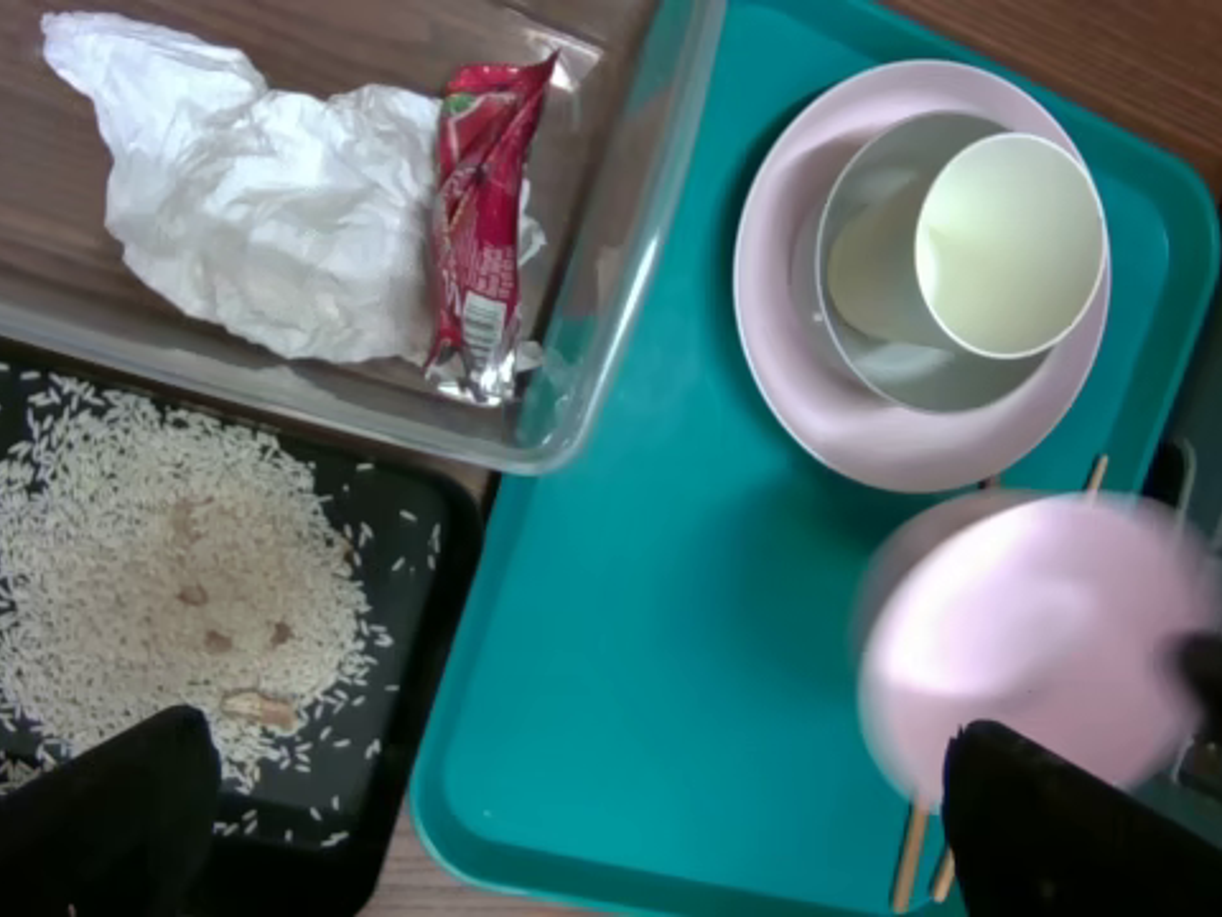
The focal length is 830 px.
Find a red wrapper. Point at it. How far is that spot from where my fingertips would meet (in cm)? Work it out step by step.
Where the fingertips would meet: pixel (578, 750), depth: about 9.5 cm
Red wrapper: pixel (495, 90), depth: about 31.8 cm
Ahead = object depth - fingertip depth = 31.8 - 9.5 = 22.3 cm
Right of the fingertips: about -3.4 cm
Down from the fingertips: about -17.5 cm
Straight-line distance = sqrt(ahead^2 + right^2 + down^2) = sqrt(22.3^2 + (-3.4)^2 + (-17.5)^2) = 28.5 cm
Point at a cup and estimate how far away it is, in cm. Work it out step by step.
Position in the image: (966, 263)
Opposite edges: (853, 211), (1100, 273)
Apparent span = sqrt((1100 - 853)^2 + (273 - 211)^2) = 255 px
True span: about 9.0 cm
Distance = focal length * true span / apparent span = 830 * 9.0 / 255 = 29.3 cm
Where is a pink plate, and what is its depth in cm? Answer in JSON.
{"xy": [907, 449], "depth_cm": 38.2}
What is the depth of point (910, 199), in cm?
28.9
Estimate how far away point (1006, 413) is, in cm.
38.5
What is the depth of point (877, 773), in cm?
40.8
